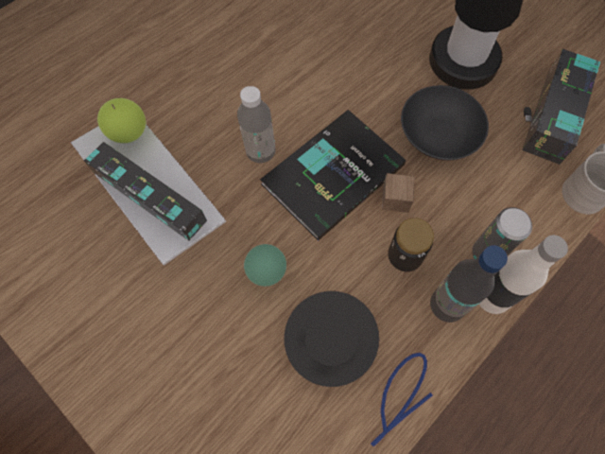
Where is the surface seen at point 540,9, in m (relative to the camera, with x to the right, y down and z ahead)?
(0.510, -0.466, 1.048)

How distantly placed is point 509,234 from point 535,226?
0.184 meters

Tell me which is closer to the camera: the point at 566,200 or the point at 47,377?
the point at 47,377

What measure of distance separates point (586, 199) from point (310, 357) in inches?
21.03

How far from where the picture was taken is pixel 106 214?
0.881 metres

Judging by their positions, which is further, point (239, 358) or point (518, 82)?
point (518, 82)

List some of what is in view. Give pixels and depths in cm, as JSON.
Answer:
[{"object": "bowl", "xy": [444, 122], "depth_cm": 93.7}, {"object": "mug", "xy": [601, 175], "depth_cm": 86.3}, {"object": "box", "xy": [146, 191], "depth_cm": 76.0}, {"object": "can", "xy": [505, 232], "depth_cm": 70.9}]

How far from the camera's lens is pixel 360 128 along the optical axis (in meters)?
0.918

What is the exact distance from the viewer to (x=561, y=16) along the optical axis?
3.414ft

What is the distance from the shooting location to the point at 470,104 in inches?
36.13

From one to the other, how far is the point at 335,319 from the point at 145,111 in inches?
20.70

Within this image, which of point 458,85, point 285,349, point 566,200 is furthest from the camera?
point 458,85

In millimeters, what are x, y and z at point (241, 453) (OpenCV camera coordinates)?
(-87, 325, 730)

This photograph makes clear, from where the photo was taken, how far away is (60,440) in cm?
141.5

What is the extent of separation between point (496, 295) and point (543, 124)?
0.336 metres

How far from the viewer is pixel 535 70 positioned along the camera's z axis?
0.986m

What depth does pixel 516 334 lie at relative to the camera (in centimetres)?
148.9

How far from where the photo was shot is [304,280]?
0.827m
